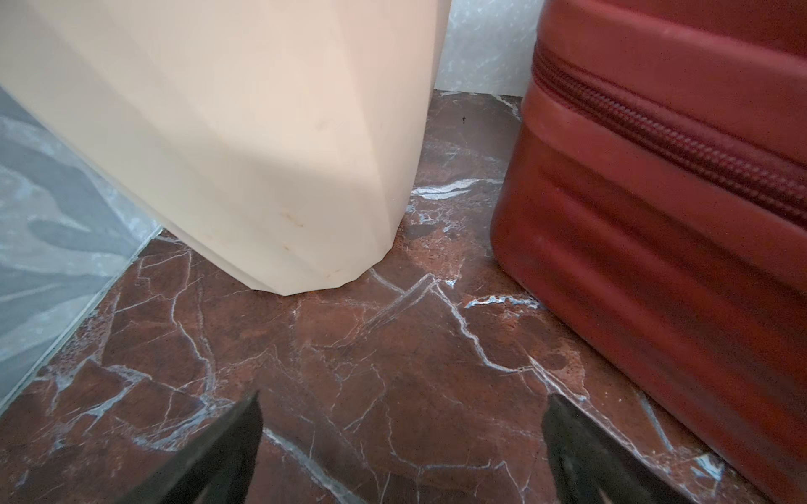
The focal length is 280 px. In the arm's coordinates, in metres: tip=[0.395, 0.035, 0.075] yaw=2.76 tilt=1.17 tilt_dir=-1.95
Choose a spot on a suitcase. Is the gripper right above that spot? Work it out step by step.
Suitcase: at (648, 228)
Spot straight below the gripper: (402, 443)
Offset right in the picture ≈ 0.093 m
Offset up in the picture ≈ 0.051 m
Picture right, in the arm's axes = (cos(yaw), sin(yaw)) = (cos(2.76), sin(2.76)) = (-0.928, 0.372)
Picture up, in the arm's axes = (-sin(yaw), cos(yaw)) = (-0.372, -0.928)
Move = offset right · picture right + offset up · picture up = 0.093 · (-0.928, 0.372) + 0.051 · (-0.372, -0.928) = (-0.105, -0.013) m
Target = tip + move = (0.395, 0.035) + (-0.105, -0.013) = (0.290, 0.022) m
Distance to move = √((-0.105)² + (-0.013)²) = 0.106 m
Lined up (within 0.02 m)? 0.106 ≥ 0.02, so no
